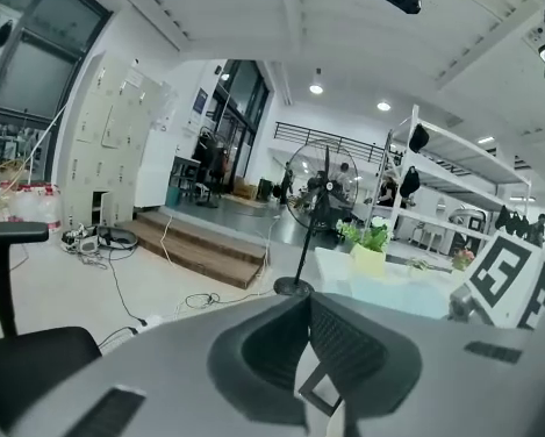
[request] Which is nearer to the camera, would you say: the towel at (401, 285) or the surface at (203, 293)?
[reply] the towel at (401, 285)
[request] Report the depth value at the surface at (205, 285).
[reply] 1.5 m
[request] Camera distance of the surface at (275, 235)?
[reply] 2.4 m
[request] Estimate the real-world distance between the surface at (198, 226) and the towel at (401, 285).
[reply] 2.3 m
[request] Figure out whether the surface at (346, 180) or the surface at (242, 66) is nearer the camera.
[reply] the surface at (346, 180)
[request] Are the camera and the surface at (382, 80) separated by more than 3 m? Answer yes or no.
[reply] no
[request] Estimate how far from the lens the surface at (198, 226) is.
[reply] 2.3 m
